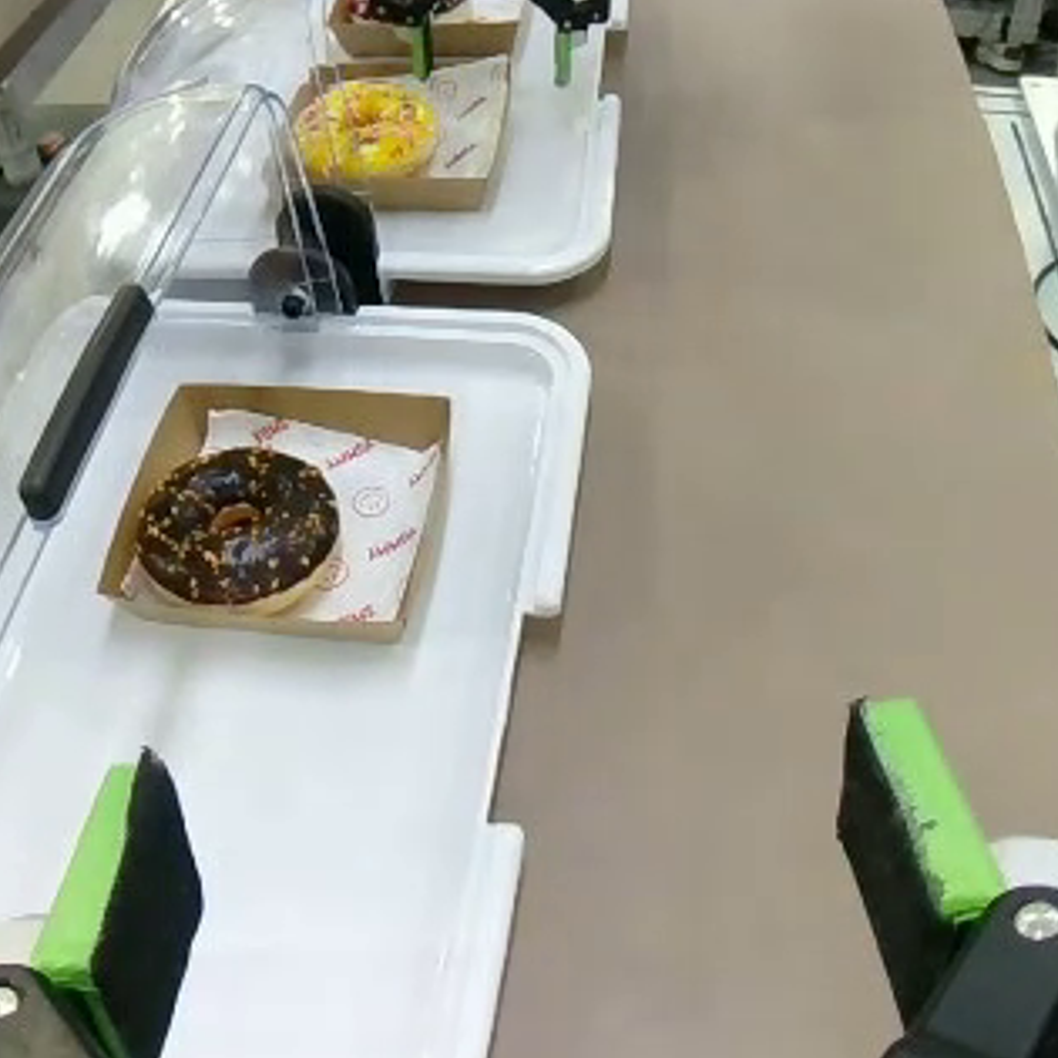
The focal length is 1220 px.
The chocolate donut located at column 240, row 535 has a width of 3.6 in.
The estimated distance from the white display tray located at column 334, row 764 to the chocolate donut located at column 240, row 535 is 4.6 in.
